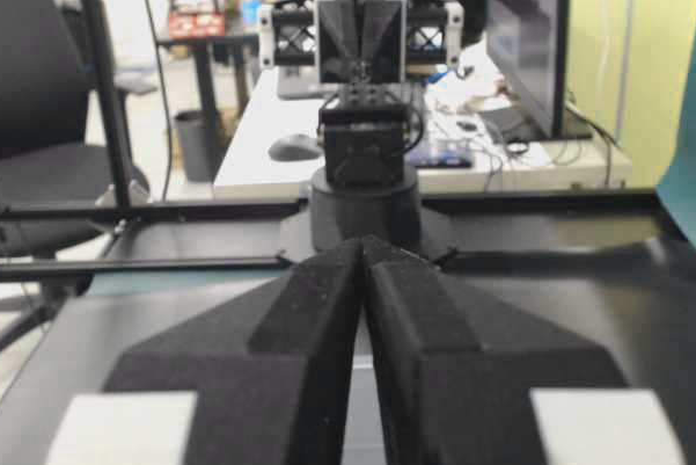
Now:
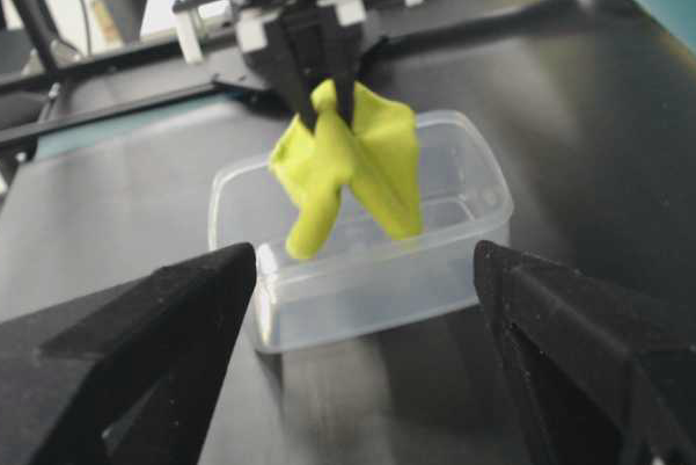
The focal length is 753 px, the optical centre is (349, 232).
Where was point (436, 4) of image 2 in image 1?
[508, 225]
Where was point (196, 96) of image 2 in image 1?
[258, 268]
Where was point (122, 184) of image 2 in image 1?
hidden
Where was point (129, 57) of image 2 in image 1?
[201, 210]
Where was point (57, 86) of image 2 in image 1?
[124, 222]
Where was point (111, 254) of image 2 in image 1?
hidden
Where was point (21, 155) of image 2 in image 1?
[73, 287]
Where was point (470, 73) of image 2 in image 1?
[535, 307]
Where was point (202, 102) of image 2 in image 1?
[262, 274]
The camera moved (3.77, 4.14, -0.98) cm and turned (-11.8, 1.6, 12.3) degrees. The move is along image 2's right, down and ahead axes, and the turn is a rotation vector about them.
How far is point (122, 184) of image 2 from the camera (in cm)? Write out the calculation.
In image 1: hidden, so can't triangulate
Depth by eye ≈ 72.2 cm
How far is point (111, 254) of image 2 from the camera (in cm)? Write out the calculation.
In image 1: hidden, so can't triangulate
Depth by eye ≈ 64.8 cm
